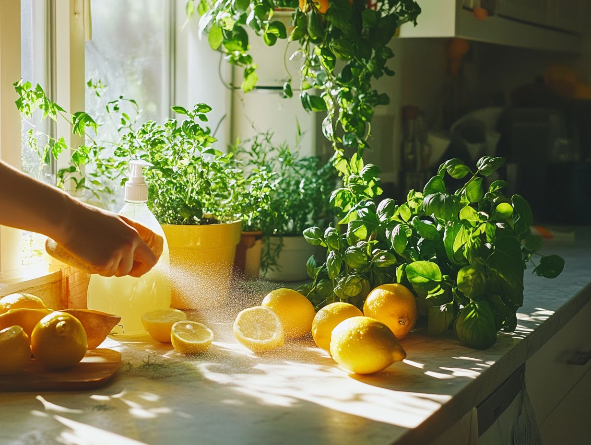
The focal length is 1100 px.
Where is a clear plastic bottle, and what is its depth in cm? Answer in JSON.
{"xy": [132, 287], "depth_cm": 136.5}
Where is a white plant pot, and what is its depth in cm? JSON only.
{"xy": [292, 259], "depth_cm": 170.6}
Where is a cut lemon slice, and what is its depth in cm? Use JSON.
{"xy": [259, 329], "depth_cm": 129.5}
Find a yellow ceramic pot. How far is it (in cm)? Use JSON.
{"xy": [201, 263], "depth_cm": 147.3}
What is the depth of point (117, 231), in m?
1.14
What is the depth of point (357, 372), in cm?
118.9
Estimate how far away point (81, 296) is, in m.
1.41
